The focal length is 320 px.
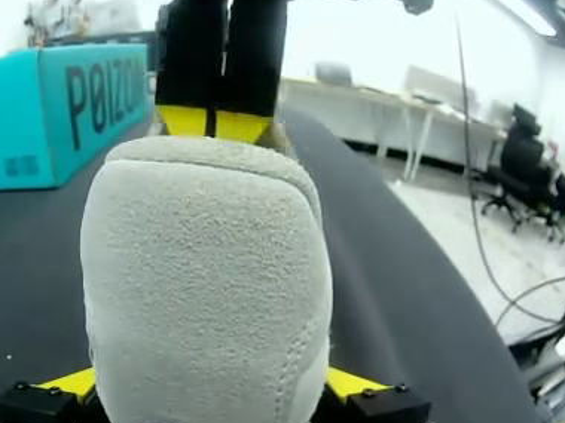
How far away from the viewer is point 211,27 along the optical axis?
9.8 centimetres

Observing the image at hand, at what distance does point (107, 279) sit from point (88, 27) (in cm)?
310.7

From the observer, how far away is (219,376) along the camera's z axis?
5.7cm

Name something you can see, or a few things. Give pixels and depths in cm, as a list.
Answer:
- teal box (23, 115): 22.5 cm

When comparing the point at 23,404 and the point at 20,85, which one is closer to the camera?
the point at 23,404

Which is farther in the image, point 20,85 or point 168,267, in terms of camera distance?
point 20,85

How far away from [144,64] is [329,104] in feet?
8.890

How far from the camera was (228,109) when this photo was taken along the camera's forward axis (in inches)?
4.22

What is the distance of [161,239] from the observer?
57 millimetres

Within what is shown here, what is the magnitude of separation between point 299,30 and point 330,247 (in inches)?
117.85

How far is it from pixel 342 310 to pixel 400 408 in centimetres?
12.6

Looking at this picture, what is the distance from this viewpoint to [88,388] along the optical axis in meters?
0.067

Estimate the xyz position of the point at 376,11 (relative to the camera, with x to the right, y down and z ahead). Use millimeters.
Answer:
(1074, -2050, 2654)

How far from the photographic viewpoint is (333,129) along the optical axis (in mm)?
3160

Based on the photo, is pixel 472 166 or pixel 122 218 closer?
pixel 122 218

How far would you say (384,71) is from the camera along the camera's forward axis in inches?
116.27

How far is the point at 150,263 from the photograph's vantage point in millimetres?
57

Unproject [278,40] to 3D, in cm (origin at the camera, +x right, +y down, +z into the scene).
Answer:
(0.2, -6.3, 10.5)
